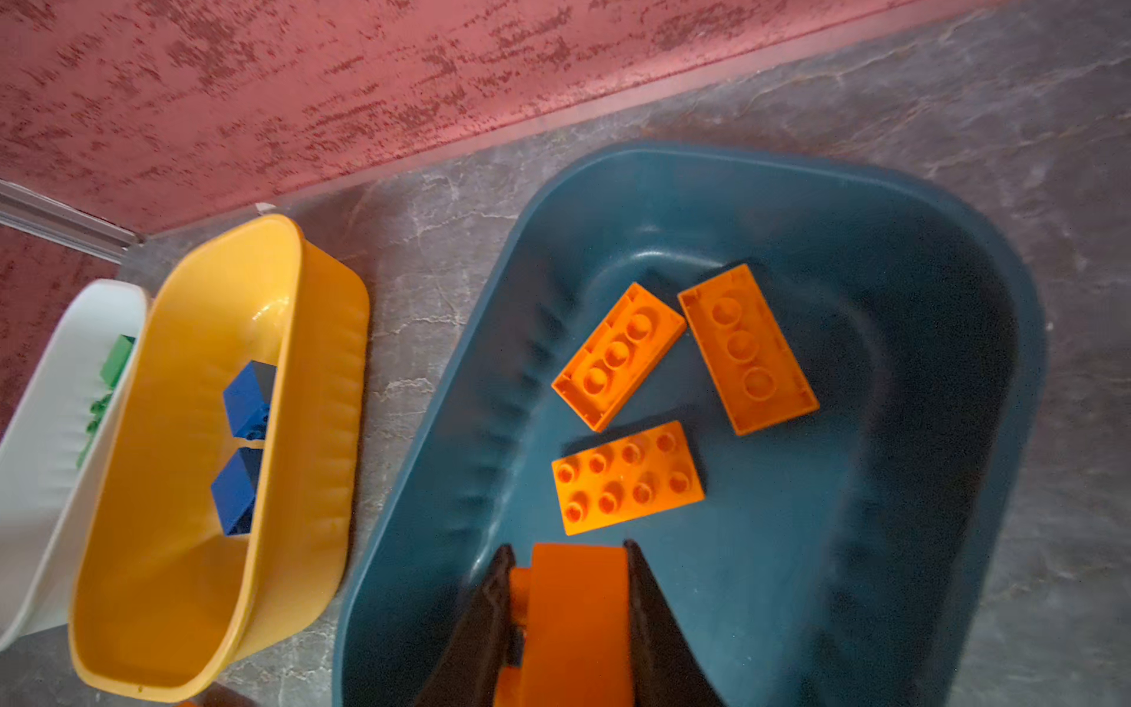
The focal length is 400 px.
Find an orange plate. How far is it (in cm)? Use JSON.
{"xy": [626, 479], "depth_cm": 17.6}
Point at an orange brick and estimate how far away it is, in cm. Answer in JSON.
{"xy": [767, 396], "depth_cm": 15.9}
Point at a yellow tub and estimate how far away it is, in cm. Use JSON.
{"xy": [186, 597], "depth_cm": 26.4}
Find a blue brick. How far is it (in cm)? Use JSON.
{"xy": [237, 482], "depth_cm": 24.6}
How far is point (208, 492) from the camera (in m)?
0.29
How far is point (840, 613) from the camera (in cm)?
13.4
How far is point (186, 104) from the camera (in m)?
0.31
